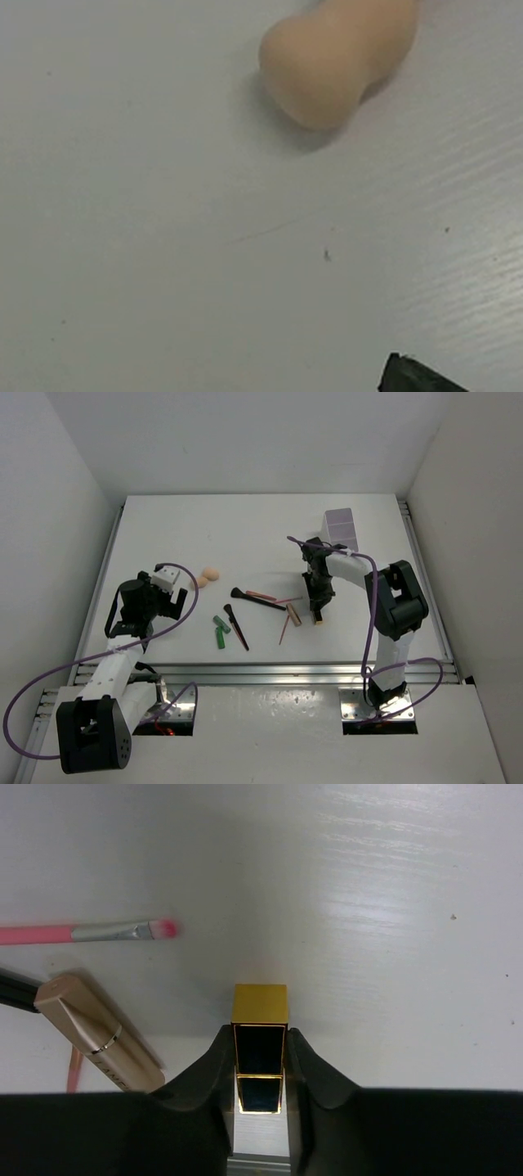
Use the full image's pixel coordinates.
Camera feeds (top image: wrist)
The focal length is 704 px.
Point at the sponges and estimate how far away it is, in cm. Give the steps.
Pixel: (343, 50)
Edges: (307, 13), (378, 84)
Size in pixels = √((378 − 307)² + (84 − 13)²) = 100 px
True size ≈ 3.3 cm
Distance from the camera = focal length × true size ÷ size in pixels = 704 × 3.3 ÷ 100 = 23.2 cm
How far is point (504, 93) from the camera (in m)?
0.239
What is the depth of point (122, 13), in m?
0.279
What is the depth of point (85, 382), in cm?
25.9
